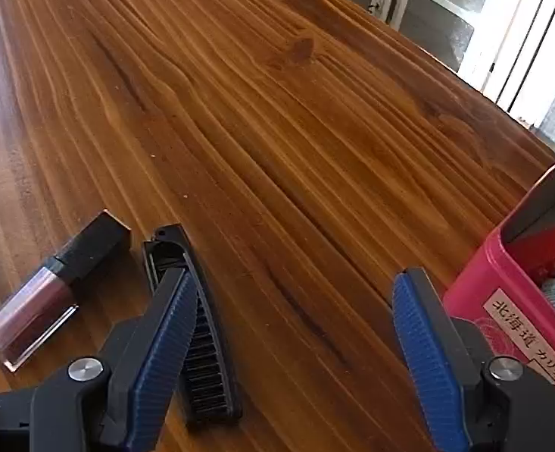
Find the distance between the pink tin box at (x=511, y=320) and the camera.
19.6 centimeters
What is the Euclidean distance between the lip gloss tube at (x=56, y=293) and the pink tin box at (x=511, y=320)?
20.8 centimeters
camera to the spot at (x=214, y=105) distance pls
32.3 centimeters
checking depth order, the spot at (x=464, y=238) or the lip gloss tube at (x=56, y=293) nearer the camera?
The lip gloss tube at (x=56, y=293)
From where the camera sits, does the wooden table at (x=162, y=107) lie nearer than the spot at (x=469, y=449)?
No
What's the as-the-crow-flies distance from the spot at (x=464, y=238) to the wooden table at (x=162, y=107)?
22.3 centimeters
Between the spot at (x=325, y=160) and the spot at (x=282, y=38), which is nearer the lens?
The spot at (x=325, y=160)
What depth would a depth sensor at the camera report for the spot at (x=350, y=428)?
19.3 centimeters
